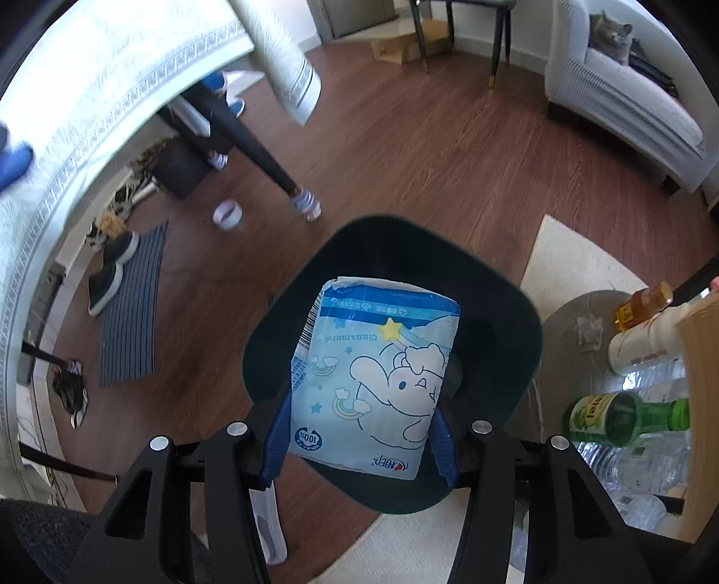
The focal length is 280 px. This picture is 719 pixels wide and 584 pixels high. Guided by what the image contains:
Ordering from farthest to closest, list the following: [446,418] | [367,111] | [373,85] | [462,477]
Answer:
[373,85]
[367,111]
[446,418]
[462,477]

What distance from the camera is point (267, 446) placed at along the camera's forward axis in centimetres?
7.1

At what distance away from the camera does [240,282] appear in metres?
0.627

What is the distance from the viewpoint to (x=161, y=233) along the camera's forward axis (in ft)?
2.612

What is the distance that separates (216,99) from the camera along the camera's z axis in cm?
32.0

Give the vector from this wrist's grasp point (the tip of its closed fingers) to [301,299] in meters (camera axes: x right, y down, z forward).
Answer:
(-0.059, -0.040, 0.143)

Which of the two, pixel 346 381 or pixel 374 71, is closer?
pixel 346 381

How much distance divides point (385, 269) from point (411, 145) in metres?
0.538

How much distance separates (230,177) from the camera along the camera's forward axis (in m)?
0.801

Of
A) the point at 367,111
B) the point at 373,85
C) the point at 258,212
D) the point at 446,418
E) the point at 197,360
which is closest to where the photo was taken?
the point at 446,418

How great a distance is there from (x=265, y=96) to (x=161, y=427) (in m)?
1.471

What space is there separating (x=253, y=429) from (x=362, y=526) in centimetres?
48.5

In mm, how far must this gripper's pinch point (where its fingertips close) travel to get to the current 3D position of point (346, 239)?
173

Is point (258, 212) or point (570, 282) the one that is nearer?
point (570, 282)

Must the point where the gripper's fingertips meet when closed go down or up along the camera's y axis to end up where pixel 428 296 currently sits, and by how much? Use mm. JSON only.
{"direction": "up", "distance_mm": 39}

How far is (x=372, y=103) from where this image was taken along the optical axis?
80.8 centimetres

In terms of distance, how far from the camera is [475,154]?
627 millimetres

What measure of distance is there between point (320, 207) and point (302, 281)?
431mm

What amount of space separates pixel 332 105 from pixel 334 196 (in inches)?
20.46

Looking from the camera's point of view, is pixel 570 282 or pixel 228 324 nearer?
pixel 570 282

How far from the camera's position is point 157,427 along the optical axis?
546mm

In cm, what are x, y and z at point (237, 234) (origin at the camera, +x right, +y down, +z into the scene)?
(-32.9, -18.6, 68.5)

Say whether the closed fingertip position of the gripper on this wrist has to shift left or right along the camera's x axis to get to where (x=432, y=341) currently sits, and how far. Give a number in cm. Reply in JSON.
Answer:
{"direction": "right", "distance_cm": 2.5}

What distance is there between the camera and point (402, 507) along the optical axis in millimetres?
168

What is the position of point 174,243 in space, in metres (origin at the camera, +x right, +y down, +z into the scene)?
(-0.614, -0.197, 0.753)

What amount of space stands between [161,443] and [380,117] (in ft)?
3.167

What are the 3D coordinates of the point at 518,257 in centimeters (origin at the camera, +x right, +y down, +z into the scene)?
(33.6, -9.6, 50.7)
